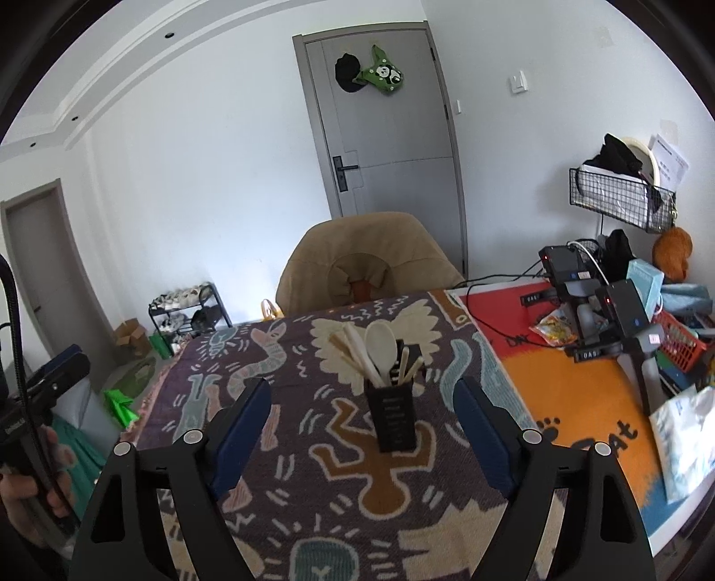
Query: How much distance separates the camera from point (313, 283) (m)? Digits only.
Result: 0.84
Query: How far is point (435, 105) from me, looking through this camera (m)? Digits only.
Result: 1.35
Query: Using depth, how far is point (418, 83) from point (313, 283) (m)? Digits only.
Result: 1.48
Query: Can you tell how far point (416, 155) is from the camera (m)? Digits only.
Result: 1.53
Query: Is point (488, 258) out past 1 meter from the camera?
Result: Yes.
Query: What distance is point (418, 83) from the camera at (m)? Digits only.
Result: 1.27
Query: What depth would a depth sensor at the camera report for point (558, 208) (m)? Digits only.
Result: 0.72
